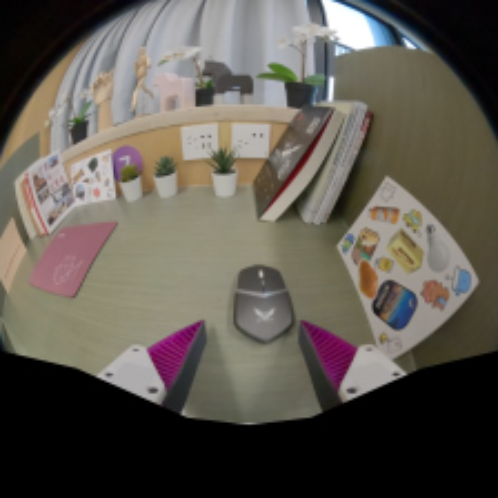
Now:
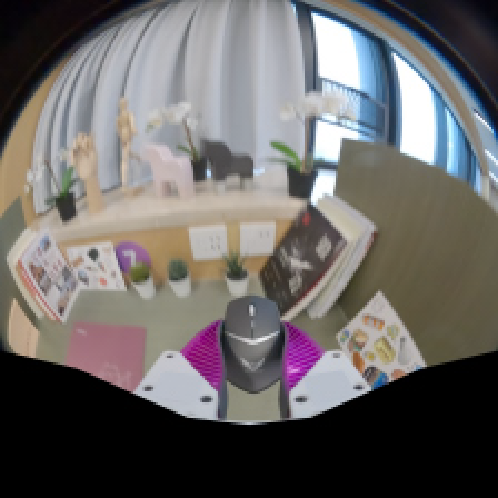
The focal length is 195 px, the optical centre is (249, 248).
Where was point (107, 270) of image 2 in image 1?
[102, 178]
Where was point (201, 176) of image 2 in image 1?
[207, 101]
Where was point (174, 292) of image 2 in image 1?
[159, 194]
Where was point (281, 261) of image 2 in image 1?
[274, 160]
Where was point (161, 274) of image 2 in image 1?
[151, 181]
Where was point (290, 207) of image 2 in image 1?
[286, 111]
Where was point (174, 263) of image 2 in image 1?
[162, 160]
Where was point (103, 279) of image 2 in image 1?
[97, 189]
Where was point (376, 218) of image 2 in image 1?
[372, 104]
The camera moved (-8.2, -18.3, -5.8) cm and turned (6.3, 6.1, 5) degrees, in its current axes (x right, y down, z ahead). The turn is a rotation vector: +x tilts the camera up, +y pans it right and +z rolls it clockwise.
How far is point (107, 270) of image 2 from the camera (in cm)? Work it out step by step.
Same point in image 1: (102, 178)
Lens distortion: too large to triangulate
Depth by eye ≈ 44.5 cm
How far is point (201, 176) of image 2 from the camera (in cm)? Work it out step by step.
Same point in image 1: (207, 101)
Lens distortion: too large to triangulate
Depth by eye ≈ 59.9 cm
